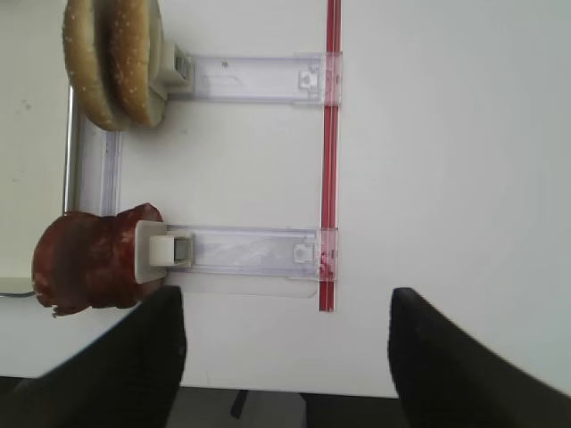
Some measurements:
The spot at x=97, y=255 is 6 centimetres above the table.
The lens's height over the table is 32 centimetres.
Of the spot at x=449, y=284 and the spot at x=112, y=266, the spot at x=112, y=266 is higher.
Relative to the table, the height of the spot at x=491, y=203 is 0 centimetres.
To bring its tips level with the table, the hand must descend 20 centimetres.
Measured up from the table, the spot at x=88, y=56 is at 9 centimetres.
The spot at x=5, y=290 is 2 centimetres above the table.
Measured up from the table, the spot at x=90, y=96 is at 8 centimetres.
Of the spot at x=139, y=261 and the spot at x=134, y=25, the spot at x=139, y=261 is lower.
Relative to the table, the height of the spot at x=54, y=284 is 6 centimetres.
